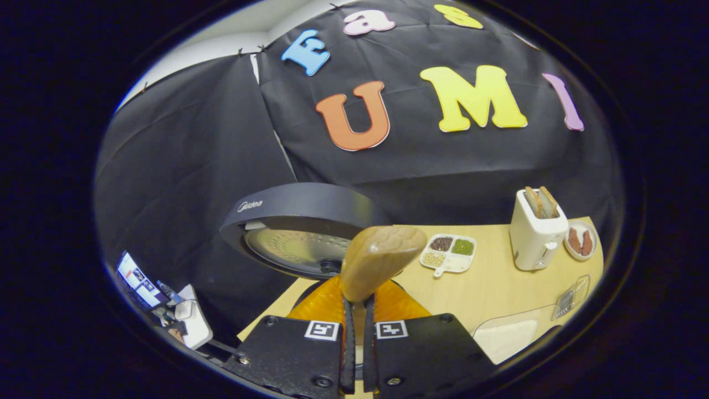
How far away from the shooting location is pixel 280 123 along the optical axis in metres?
0.669

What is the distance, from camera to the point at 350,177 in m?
0.756

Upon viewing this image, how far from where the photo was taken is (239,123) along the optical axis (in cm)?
64.0

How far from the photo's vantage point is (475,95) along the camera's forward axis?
1.332 ft

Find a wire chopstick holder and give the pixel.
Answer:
(570, 299)

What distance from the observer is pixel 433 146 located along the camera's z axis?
57.2cm

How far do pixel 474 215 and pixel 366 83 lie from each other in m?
0.729

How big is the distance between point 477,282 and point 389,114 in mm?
679

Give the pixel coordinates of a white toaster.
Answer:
(536,228)

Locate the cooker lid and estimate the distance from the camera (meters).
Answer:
(299, 219), 0.118 meters

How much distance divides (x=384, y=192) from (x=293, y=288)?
21.33 inches

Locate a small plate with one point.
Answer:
[580, 241]

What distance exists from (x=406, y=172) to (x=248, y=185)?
74.3cm

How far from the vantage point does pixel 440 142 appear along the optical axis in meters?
0.556

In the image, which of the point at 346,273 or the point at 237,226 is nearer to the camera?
the point at 346,273

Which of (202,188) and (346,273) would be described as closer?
(346,273)

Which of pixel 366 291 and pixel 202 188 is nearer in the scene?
pixel 366 291

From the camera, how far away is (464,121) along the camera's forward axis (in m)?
0.481

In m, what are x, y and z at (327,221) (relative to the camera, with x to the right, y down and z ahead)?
(-0.019, 0.014, 0.120)

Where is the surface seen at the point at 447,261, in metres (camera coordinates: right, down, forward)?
(0.267, 0.189, 0.439)

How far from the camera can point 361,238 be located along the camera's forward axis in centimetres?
8.0
